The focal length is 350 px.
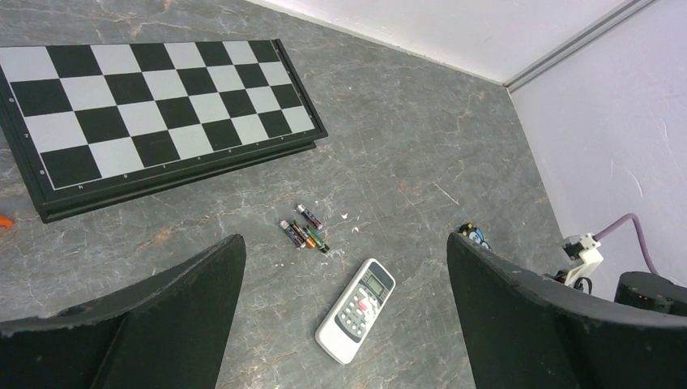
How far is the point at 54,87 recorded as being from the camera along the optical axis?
320 millimetres

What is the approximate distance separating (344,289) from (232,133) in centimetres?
23.7

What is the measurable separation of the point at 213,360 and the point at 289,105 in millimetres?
390

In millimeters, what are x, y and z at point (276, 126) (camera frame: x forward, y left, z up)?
(439, 91, 87)

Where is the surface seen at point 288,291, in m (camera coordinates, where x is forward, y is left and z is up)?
(0.412, 0.072, -0.113)

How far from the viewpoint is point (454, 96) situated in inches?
30.10

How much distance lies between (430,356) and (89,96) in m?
0.510

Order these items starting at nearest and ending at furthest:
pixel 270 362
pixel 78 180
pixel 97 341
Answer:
pixel 97 341, pixel 78 180, pixel 270 362

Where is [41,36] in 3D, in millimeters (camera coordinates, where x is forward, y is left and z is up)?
(364, 322, 166)

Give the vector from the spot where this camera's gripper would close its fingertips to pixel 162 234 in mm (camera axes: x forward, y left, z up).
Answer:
(211, 191, -22)

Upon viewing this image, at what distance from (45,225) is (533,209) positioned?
32.77 inches

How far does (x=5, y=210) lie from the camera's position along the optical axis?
30.1cm

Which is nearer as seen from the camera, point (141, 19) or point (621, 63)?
point (141, 19)

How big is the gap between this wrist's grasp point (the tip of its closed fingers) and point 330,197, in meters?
0.344

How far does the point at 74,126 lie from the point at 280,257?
0.793 ft

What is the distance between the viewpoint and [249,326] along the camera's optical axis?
37.5cm

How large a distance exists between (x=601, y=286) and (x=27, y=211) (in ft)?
3.233

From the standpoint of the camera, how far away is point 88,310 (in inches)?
2.88

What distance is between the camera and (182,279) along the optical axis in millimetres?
93

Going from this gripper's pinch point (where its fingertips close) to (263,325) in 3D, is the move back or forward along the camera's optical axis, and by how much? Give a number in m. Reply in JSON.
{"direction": "forward", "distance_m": 0.234}

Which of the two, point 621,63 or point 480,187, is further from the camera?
point 621,63

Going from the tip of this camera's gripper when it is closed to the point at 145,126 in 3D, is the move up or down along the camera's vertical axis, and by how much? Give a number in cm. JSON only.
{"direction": "up", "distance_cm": 8.8}

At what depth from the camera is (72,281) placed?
0.308 meters

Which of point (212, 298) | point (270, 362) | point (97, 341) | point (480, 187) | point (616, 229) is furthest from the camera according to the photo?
point (616, 229)

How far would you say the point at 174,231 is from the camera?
1.208 feet

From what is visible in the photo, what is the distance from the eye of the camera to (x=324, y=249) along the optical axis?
45.1cm

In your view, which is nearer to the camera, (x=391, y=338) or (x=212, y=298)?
(x=212, y=298)
